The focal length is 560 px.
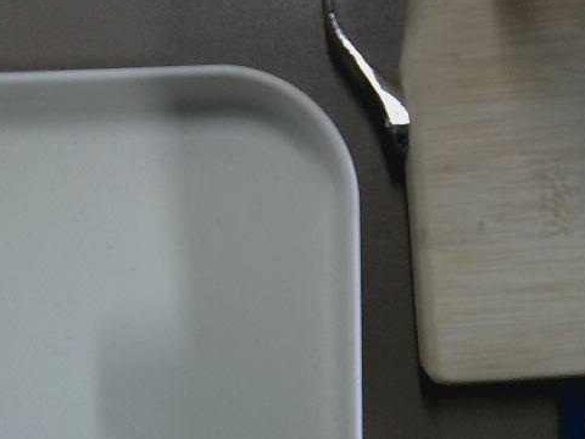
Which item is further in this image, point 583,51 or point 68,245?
point 68,245

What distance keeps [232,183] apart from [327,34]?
1.86 inches

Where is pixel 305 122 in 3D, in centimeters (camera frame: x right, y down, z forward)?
(0.3, -2.6, 15.0)

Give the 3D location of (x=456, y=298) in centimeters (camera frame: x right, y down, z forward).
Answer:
(4.0, 1.9, 13.5)

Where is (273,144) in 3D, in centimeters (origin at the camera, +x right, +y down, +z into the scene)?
(-0.5, -2.0, 15.4)

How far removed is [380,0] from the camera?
0.497ft

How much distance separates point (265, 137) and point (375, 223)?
0.038 meters

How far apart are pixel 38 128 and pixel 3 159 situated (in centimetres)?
1.3

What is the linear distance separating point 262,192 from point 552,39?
0.081m

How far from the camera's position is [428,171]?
136mm

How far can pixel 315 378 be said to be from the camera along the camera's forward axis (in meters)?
0.151

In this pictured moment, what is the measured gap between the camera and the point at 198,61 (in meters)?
0.155

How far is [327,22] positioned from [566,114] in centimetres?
6.5

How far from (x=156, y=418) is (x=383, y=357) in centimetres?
6.4

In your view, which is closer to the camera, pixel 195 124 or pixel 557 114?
pixel 557 114

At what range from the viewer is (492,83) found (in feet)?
0.444

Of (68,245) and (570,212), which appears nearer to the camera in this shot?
(570,212)

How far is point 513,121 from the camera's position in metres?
0.135

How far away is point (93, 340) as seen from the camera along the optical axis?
15.4cm

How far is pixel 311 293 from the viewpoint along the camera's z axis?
0.151 meters

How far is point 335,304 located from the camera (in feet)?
0.494
